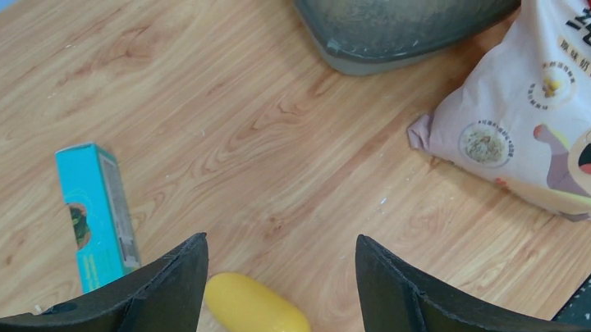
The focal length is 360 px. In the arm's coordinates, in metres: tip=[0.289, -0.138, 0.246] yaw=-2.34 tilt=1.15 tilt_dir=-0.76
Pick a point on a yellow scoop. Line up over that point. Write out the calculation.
Yellow scoop: pixel (258, 317)
Where the gripper would land: (284, 272)
Offset right in the picture ≈ -0.023 m
Offset up in the picture ≈ -0.045 m
Picture right, in the arm's axes = (cos(yaw), sin(yaw)) = (cos(-2.34), sin(-2.34)) = (-0.696, -0.718)
Picture up, in the arm's axes = (-sin(yaw), cos(yaw)) = (0.718, -0.696)
Move = offset right × picture right + offset up × picture up = -0.023 × (-0.696, -0.718) + (-0.045) × (0.718, -0.696) = (-0.016, 0.048) m
Goal = tip + move = (0.289, -0.138) + (-0.016, 0.048) = (0.273, -0.090) m
Distance to move = √((-0.016)² + 0.048²) = 0.051 m
Lined up before the move (within 0.02 m)? 0.051 ≥ 0.02, so no
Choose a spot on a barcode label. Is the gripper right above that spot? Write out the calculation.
Barcode label: pixel (109, 168)
Where the gripper would land: (284, 272)
Offset right in the picture ≈ -0.186 m
Offset up in the picture ≈ 0.103 m
Picture right, in the arm's axes = (cos(yaw), sin(yaw)) = (cos(-2.34), sin(-2.34)) = (-0.696, -0.718)
Picture up, in the arm's axes = (-sin(yaw), cos(yaw)) = (0.718, -0.696)
Move = offset right × picture right + offset up × picture up = -0.186 × (-0.696, -0.718) + 0.103 × (0.718, -0.696) = (0.203, 0.062) m
Goal = tip + move = (0.289, -0.138) + (0.203, 0.062) = (0.492, -0.076) m
Distance to move = √(0.203² + 0.062²) = 0.212 m
Lined up (within 0.02 m)? 0.212 ≥ 0.02, so no
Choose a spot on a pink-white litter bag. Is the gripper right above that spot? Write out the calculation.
Pink-white litter bag: pixel (527, 126)
Where the gripper would land: (284, 272)
Offset right in the picture ≈ 0.211 m
Offset up in the picture ≈ 0.121 m
Picture right, in the arm's axes = (cos(yaw), sin(yaw)) = (cos(-2.34), sin(-2.34)) = (-0.696, -0.718)
Picture up, in the arm's axes = (-sin(yaw), cos(yaw)) = (0.718, -0.696)
Move = offset right × picture right + offset up × picture up = 0.211 × (-0.696, -0.718) + 0.121 × (0.718, -0.696) = (-0.060, -0.236) m
Goal = tip + move = (0.289, -0.138) + (-0.060, -0.236) = (0.229, -0.374) m
Distance to move = √((-0.060)² + (-0.236)²) = 0.244 m
Lined up (within 0.02 m)? 0.244 ≥ 0.02, so no
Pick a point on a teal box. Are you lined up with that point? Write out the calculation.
Teal box: pixel (87, 166)
Where the gripper would land: (284, 272)
Offset right in the picture ≈ -0.196 m
Offset up in the picture ≈ 0.097 m
Picture right, in the arm's axes = (cos(yaw), sin(yaw)) = (cos(-2.34), sin(-2.34)) = (-0.696, -0.718)
Picture up, in the arm's axes = (-sin(yaw), cos(yaw)) = (0.718, -0.696)
Move = offset right × picture right + offset up × picture up = -0.196 × (-0.696, -0.718) + 0.097 × (0.718, -0.696) = (0.206, 0.073) m
Goal = tip + move = (0.289, -0.138) + (0.206, 0.073) = (0.495, -0.065) m
Distance to move = √(0.206² + 0.073²) = 0.219 m
Lined up (within 0.02 m)? 0.219 ≥ 0.02, so no
